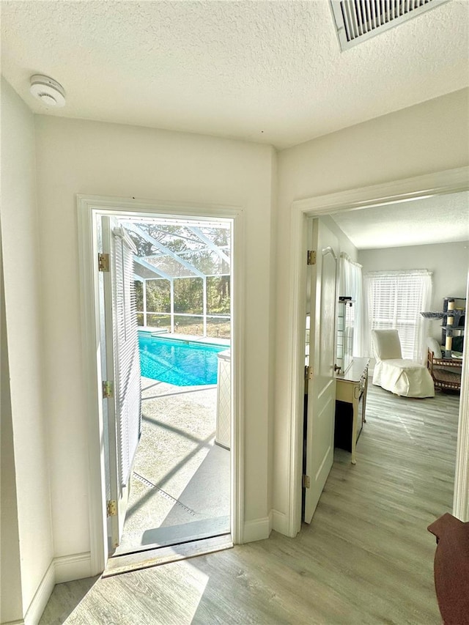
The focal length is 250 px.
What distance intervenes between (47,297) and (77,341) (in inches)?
10.9

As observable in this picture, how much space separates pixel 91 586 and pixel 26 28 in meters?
2.52

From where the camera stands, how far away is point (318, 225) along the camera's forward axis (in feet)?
5.54

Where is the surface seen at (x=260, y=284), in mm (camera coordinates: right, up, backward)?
(162, 173, -1583)

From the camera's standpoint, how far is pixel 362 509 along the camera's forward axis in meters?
1.95

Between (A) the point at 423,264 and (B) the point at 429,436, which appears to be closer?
(B) the point at 429,436

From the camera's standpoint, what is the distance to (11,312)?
1.10 meters

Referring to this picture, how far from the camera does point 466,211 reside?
112 inches

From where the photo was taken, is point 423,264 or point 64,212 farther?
point 423,264

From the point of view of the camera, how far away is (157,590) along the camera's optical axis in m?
1.39

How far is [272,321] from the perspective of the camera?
1.66 m

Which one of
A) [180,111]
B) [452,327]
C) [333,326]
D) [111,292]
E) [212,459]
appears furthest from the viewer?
[452,327]

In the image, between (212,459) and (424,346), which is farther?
(424,346)

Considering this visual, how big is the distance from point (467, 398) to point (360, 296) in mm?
4355

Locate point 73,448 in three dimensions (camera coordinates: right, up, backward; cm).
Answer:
(-89, -75, -141)

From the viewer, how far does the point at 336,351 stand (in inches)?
98.1

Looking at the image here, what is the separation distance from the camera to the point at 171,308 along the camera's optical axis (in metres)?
8.91

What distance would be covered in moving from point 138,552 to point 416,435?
3.13 meters

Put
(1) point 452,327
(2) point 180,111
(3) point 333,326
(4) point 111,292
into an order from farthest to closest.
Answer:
(1) point 452,327 → (3) point 333,326 → (4) point 111,292 → (2) point 180,111

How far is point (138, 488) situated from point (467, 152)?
3.11 meters

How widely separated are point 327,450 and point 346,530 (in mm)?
557

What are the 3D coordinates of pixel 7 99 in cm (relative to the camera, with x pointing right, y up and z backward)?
(-96, 90, -108)

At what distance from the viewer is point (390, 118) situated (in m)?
1.28
